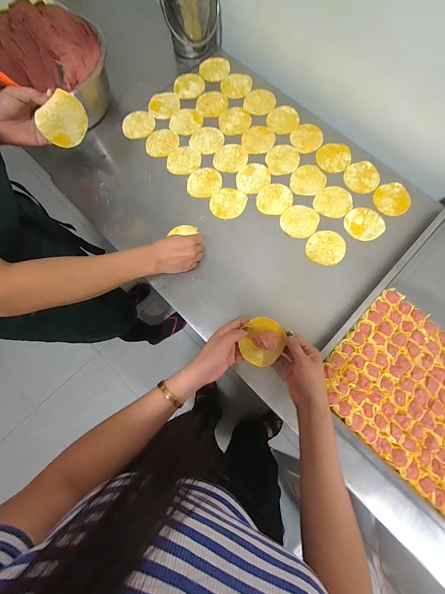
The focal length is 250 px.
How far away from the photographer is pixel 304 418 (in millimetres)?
365

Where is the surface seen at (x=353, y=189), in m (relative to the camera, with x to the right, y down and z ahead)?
(0.312, -0.257, 0.596)

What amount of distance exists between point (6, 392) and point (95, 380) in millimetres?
513

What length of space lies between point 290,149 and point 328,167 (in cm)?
10.5

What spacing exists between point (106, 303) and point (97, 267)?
27.6 centimetres

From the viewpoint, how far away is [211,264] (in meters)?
0.56

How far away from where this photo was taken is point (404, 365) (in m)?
0.47

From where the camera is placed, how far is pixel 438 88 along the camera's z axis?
0.51 metres

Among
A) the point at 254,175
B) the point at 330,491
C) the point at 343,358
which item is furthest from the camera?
the point at 254,175

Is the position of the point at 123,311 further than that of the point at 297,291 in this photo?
Yes

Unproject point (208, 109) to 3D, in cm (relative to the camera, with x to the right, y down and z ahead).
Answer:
(-3.7, -49.5, 65.8)

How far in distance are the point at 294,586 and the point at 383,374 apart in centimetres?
38.8

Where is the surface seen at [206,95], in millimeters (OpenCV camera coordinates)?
(-42, -537, 668)

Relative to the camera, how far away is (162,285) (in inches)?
21.61

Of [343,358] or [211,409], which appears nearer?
[343,358]

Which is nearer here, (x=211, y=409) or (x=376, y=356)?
(x=376, y=356)

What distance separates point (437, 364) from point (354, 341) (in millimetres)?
157

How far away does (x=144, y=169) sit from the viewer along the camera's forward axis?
0.62 m

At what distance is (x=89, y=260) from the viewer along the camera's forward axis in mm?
381

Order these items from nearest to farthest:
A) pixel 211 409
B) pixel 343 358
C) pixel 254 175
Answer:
pixel 343 358 < pixel 254 175 < pixel 211 409

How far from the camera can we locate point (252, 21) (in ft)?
2.17

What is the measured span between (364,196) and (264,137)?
11.32 inches

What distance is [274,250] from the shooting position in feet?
1.87
